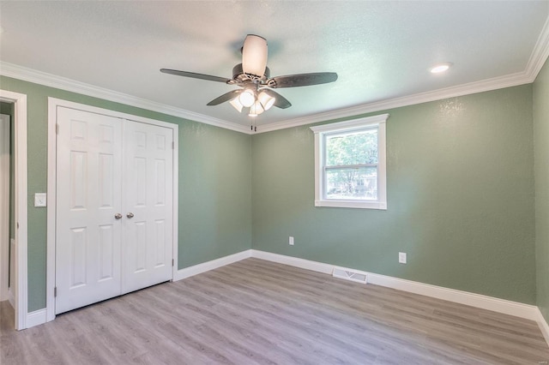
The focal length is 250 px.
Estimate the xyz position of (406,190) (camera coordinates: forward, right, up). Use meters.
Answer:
(3.17, 1.67, -0.10)

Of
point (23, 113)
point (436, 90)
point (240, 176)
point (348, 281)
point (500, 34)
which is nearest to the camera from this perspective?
point (500, 34)

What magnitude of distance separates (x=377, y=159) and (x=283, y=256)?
2.20 m

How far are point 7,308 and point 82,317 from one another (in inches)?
36.6

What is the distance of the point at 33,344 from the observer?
82.8 inches

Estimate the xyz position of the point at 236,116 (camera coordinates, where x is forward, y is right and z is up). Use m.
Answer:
(3.94, -0.60, 1.05)

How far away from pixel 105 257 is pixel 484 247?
422cm

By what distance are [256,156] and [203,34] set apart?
2.98m

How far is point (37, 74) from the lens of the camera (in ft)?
7.88

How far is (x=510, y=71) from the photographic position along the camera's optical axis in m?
2.44

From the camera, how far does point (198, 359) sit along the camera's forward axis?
6.31 ft

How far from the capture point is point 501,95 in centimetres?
262

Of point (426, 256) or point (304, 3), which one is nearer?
point (304, 3)

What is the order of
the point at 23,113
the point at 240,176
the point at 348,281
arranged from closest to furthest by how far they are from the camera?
1. the point at 23,113
2. the point at 348,281
3. the point at 240,176

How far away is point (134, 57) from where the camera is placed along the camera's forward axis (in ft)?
7.09

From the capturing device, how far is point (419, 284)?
3.04 m

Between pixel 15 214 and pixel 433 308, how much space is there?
431 cm

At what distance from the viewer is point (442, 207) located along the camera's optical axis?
2.93m

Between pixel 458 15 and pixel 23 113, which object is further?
pixel 23 113

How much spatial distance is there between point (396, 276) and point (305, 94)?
256 centimetres

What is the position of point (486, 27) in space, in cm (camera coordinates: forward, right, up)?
(176, 150, 109)

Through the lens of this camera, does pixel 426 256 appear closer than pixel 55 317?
No

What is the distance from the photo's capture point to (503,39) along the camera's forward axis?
1.91 m
